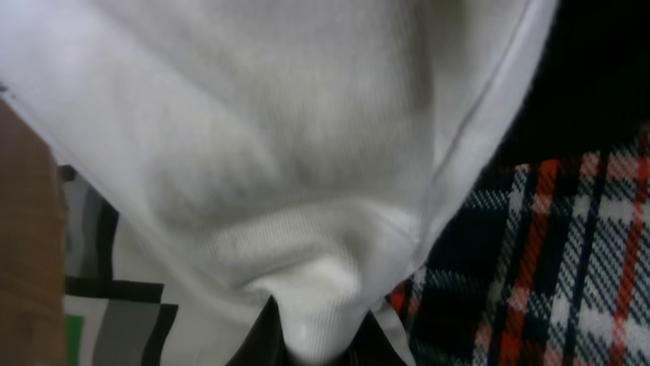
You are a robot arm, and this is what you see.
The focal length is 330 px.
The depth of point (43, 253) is 0.354m.
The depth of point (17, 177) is 0.359m.
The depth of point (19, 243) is 0.372m.
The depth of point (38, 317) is 0.376m.
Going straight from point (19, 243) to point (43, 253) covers 0.047m.
